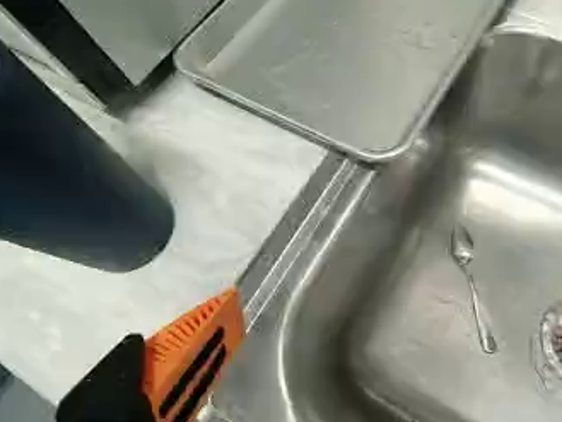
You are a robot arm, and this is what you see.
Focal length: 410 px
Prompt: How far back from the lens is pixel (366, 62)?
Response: 37.1 cm from the camera.

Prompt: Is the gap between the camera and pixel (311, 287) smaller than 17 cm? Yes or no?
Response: no

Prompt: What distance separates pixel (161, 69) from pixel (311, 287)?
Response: Close to 26.0 cm.

